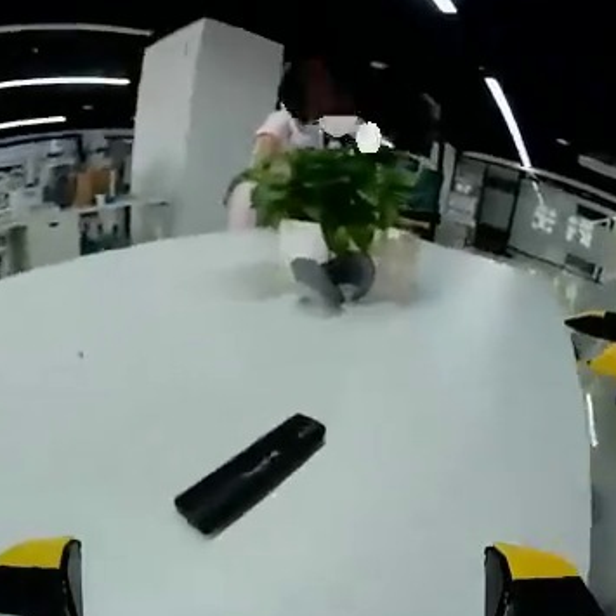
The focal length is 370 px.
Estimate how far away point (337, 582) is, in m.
0.208
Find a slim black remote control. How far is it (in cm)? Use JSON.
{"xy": [249, 474], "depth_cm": 27.2}
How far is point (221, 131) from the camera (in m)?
2.480
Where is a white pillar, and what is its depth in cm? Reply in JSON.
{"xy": [202, 117], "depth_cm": 231.9}
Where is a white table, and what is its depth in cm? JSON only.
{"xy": [63, 386], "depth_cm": 36.4}
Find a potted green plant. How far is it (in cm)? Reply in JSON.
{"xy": [332, 195], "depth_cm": 61.8}
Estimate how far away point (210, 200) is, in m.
2.719
